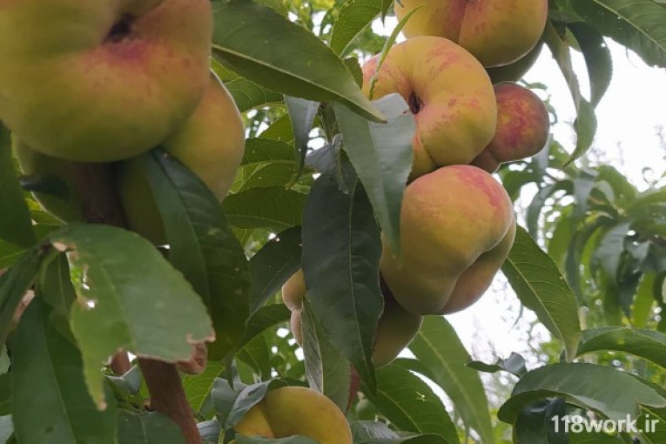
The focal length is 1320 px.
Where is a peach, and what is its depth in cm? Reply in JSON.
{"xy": [194, 151], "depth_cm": 45.1}
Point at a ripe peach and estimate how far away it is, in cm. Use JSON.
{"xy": [449, 240], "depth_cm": 53.9}
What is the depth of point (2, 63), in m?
0.412
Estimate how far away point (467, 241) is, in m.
0.542
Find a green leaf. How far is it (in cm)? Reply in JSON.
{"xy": [344, 269], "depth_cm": 52.8}
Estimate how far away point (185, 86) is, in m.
0.427
